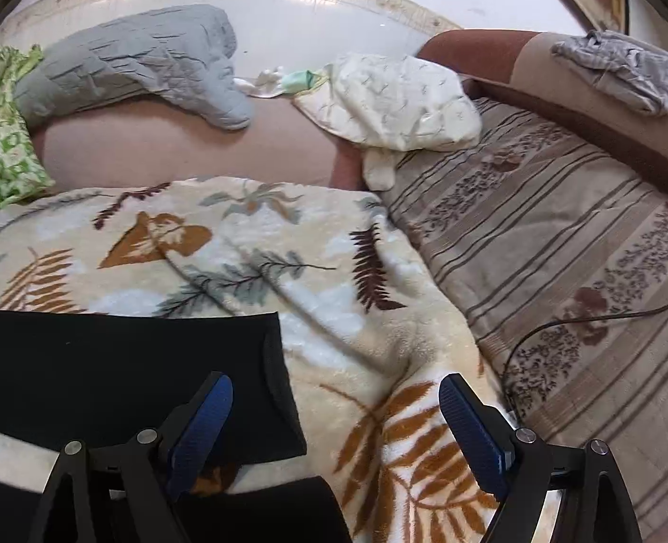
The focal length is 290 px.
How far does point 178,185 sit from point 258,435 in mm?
434

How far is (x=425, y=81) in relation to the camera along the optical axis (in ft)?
1.52

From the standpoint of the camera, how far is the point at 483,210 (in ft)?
1.19

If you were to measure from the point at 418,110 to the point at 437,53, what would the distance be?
37.8 cm

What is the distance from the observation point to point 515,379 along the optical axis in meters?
0.22

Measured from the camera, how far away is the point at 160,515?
36 millimetres

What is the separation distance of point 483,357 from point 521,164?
0.939ft

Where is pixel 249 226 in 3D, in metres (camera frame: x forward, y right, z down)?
(0.350, -0.104, -0.057)

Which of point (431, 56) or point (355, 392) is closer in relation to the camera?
point (355, 392)

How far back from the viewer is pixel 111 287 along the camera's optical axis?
223 millimetres

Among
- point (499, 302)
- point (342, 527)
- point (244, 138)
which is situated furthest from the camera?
point (244, 138)

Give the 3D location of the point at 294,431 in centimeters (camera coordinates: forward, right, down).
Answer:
(15.5, -2.4, 9.5)

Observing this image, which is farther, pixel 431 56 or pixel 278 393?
pixel 431 56

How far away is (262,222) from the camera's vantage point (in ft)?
1.20

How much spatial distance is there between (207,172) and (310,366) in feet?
1.40

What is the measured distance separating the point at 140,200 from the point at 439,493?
1.602ft

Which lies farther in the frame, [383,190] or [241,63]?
[241,63]

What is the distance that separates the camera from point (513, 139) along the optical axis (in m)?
0.38

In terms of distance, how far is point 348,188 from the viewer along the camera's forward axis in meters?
0.59

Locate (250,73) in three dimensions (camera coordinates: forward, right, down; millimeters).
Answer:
(639, -223, -543)

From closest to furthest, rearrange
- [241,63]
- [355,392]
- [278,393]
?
1. [278,393]
2. [355,392]
3. [241,63]

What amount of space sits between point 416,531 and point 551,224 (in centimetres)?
33.4

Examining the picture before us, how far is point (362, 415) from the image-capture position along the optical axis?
0.611 feet
